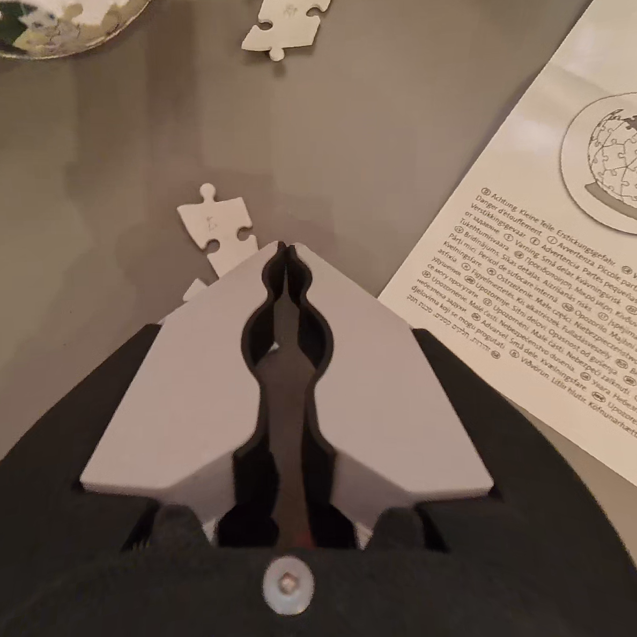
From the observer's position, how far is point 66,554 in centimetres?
5.6

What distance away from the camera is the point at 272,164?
0.160 m

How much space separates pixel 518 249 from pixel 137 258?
0.455ft

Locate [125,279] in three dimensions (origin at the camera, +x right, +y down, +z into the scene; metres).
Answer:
(-0.076, -0.017, 0.164)

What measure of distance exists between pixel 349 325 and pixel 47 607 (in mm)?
69

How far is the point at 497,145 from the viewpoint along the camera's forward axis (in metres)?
0.149

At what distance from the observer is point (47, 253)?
168 millimetres

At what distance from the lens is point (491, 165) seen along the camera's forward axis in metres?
0.150

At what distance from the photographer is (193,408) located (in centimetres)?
7.6

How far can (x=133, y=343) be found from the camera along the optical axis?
0.088 meters

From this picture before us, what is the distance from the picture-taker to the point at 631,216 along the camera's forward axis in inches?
5.65

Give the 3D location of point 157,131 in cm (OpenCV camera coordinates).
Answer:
(-6.6, -7.7, 16.6)

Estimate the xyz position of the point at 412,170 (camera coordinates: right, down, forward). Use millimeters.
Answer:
(33, -54, 154)

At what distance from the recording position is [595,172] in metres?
0.145
